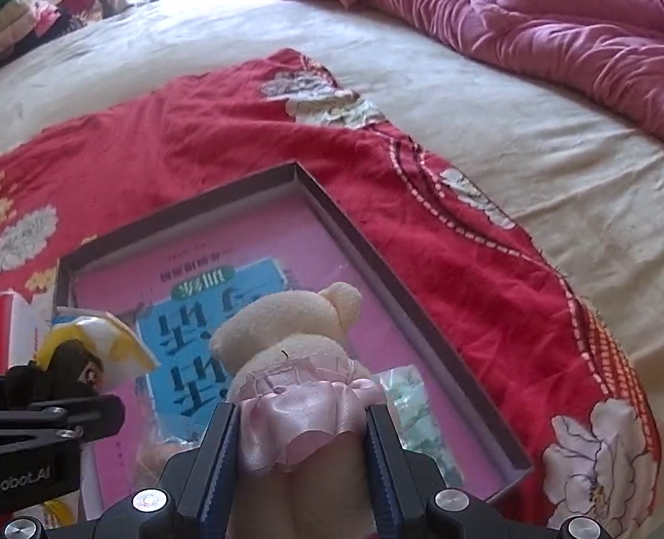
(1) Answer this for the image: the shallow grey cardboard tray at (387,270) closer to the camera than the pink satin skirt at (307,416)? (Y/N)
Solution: N
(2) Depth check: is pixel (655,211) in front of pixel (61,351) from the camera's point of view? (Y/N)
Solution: N
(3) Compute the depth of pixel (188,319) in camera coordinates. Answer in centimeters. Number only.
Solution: 30.0
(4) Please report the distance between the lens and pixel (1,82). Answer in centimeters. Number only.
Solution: 109.3
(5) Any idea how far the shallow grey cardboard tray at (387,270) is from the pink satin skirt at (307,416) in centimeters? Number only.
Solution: 18.2
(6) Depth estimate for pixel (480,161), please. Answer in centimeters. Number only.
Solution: 40.1
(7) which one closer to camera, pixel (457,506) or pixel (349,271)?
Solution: pixel (457,506)
